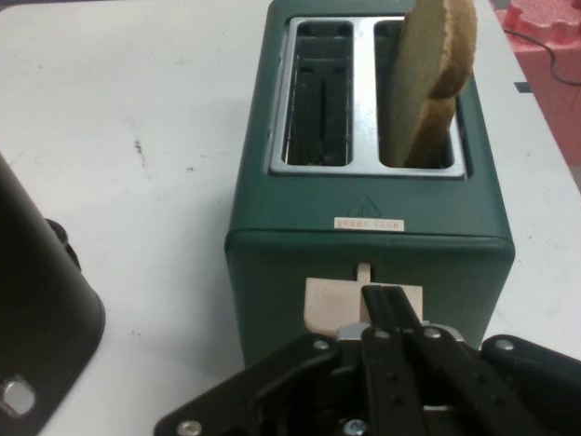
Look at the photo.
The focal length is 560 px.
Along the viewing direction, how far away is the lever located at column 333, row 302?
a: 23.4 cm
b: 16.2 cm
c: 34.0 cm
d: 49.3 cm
a: 23.4 cm

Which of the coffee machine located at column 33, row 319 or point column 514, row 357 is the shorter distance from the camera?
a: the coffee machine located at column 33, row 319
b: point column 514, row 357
b: point column 514, row 357

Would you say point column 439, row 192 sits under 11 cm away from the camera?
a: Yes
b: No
b: No

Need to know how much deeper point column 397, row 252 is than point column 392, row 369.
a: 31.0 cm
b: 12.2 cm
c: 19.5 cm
b: 12.2 cm

